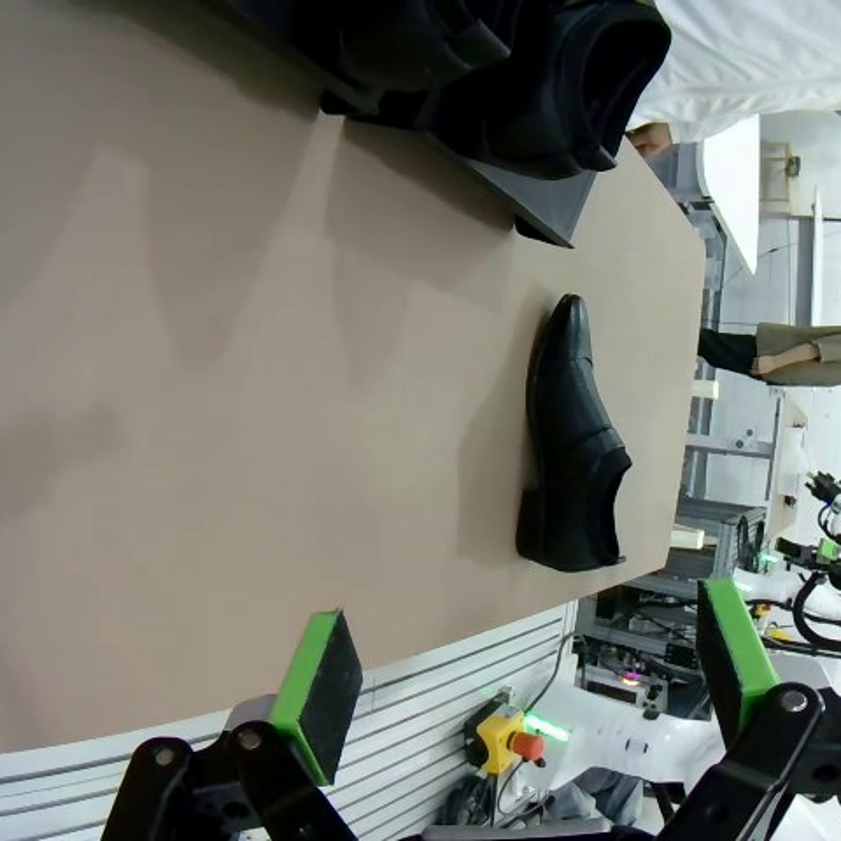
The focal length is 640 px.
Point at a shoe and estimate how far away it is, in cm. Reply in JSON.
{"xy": [566, 524], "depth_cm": 60.3}
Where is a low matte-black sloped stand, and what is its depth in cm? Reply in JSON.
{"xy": [545, 209], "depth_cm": 47.5}
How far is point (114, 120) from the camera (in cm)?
24.2
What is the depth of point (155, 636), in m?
0.301
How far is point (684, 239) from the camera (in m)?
1.004
